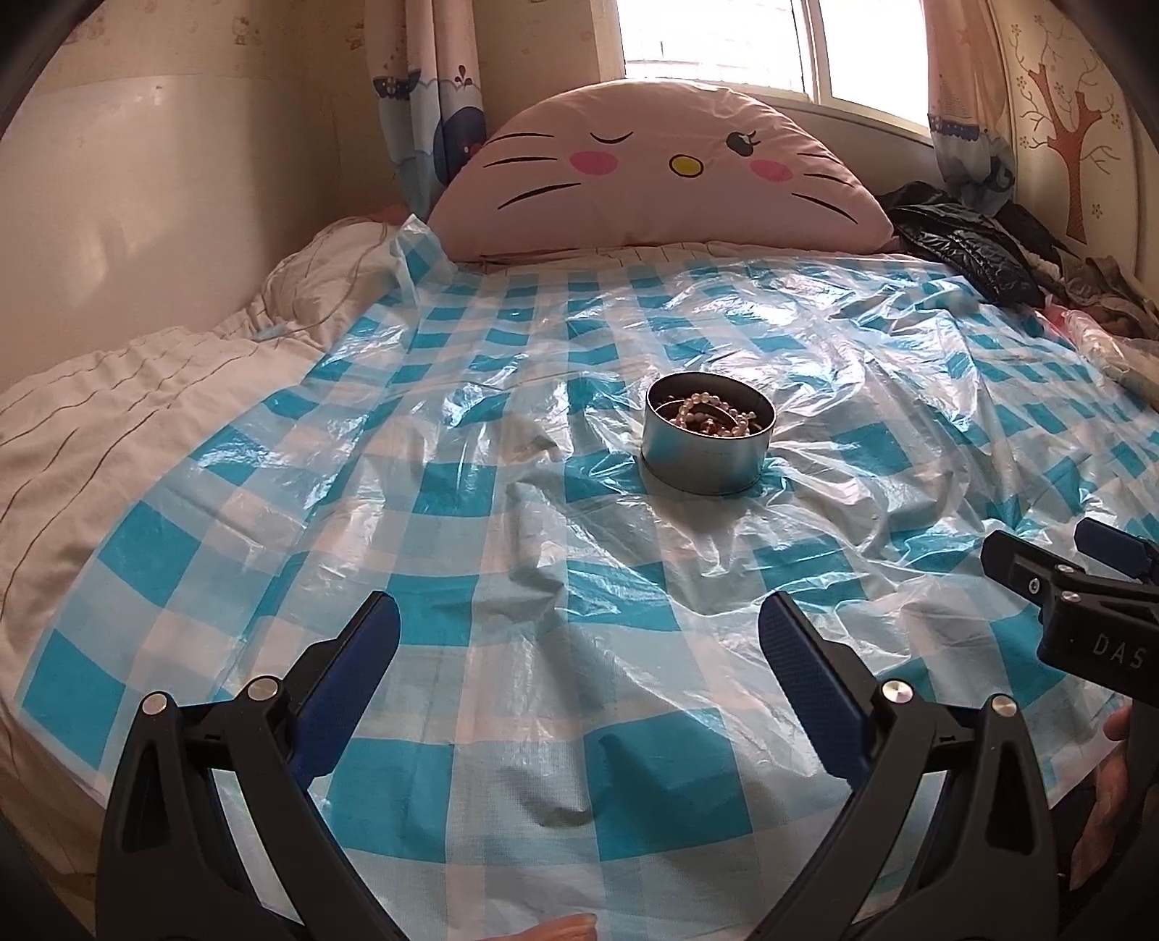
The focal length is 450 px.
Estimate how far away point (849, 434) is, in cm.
32.3
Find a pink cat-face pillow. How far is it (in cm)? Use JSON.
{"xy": [653, 173], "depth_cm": 77.8}
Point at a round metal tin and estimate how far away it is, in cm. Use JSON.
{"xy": [707, 459], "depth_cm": 29.2}
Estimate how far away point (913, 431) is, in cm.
30.5
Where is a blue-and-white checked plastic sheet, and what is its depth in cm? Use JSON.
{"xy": [508, 520], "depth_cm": 29.3}
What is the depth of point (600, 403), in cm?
38.6
